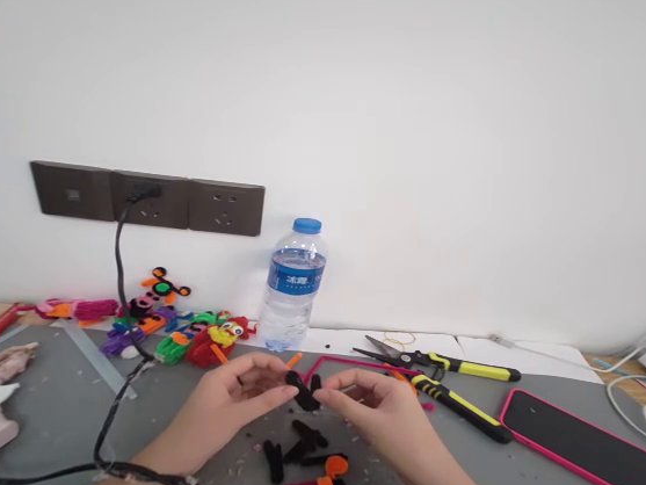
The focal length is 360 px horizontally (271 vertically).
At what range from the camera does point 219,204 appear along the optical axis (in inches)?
15.92

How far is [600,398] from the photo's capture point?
1.538 feet

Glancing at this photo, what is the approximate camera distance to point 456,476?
0.913 feet

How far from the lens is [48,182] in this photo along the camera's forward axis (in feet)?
1.274

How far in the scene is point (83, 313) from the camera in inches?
18.21

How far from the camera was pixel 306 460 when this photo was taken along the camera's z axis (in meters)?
0.346

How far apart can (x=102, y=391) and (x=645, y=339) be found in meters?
0.723

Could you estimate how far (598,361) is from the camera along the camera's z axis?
0.543 meters

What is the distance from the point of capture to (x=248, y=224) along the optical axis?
0.425 metres

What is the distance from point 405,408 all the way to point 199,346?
0.239 metres

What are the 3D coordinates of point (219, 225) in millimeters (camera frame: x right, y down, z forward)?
(-123, -28, 424)

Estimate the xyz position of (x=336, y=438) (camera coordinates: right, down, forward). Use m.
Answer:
(0.012, 0.247, 0.367)

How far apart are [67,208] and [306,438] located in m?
0.411

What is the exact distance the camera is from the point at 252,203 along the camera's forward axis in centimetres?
40.9

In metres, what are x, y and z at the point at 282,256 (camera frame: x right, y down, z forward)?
(-0.047, 0.020, 0.411)

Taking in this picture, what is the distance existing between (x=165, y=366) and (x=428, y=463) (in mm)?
298

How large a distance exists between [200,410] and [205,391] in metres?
0.018
